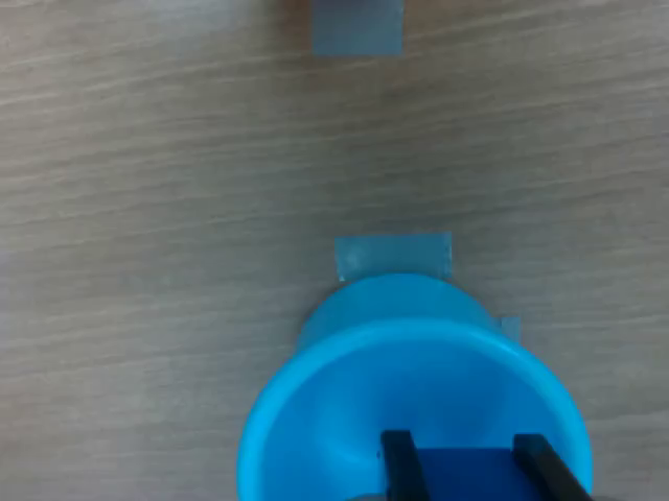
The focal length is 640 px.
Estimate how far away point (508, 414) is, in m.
0.231
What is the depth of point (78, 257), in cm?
24.8
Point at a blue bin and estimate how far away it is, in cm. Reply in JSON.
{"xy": [400, 352], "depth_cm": 24.9}
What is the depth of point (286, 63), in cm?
22.6
